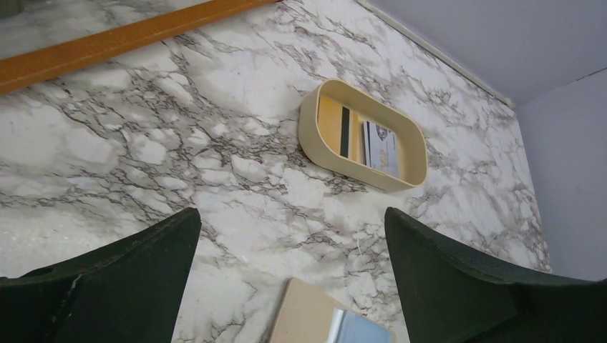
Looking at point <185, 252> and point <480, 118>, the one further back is point <480, 118>.
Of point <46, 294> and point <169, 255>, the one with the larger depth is point <169, 255>.
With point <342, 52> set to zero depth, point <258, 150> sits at -127 millimetres.
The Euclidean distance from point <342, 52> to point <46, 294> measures 455 millimetres.
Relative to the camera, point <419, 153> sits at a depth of 433 millimetres.
